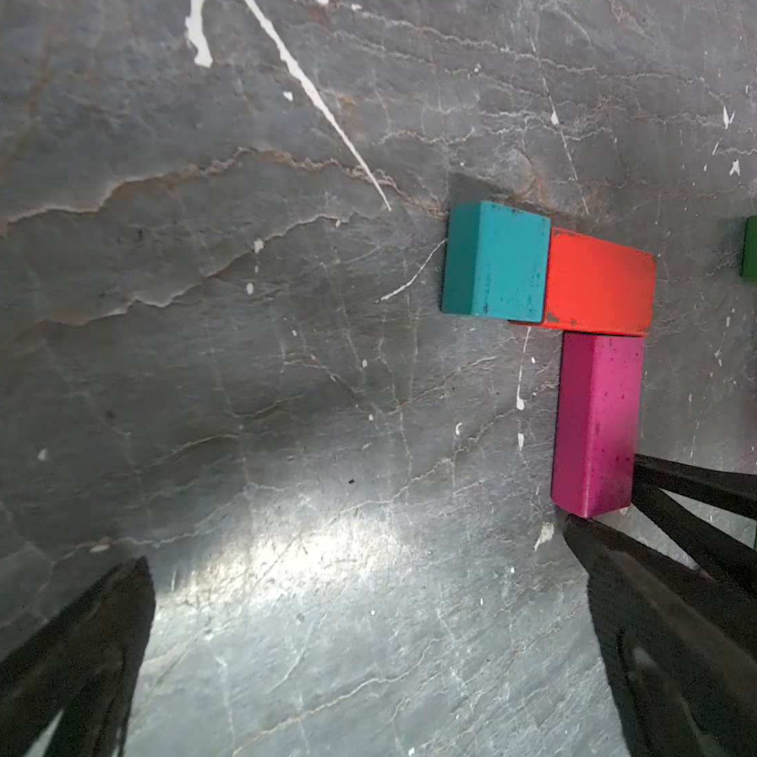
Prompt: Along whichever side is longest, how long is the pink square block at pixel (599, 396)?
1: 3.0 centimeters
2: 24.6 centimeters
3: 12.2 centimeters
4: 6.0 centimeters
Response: 4: 6.0 centimeters

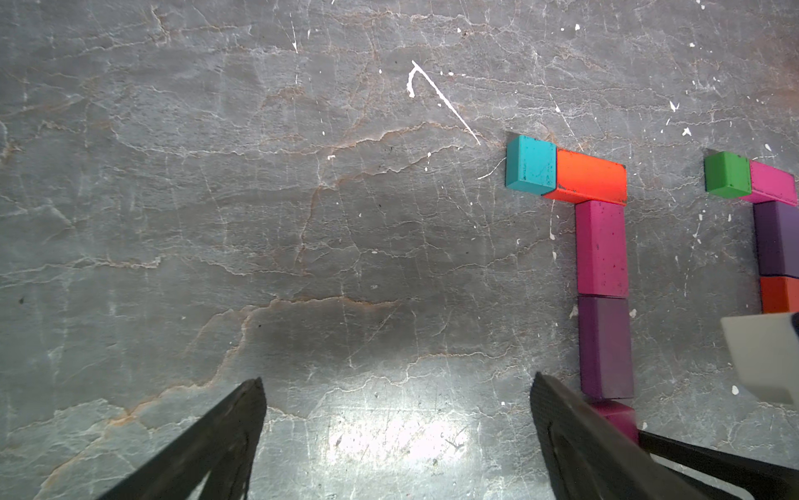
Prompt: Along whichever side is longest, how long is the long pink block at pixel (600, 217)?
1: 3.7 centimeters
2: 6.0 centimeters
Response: 2: 6.0 centimeters

